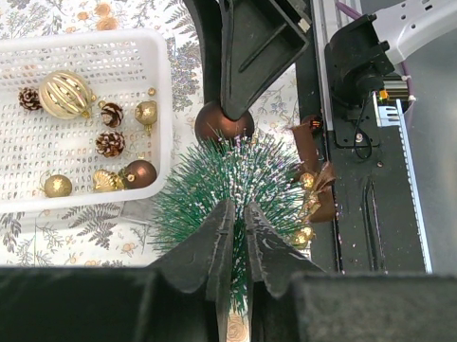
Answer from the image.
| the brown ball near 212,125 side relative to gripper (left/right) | left |
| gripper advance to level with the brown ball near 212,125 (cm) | 12.0 |
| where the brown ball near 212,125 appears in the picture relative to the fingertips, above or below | above |
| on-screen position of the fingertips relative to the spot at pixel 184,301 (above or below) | above |
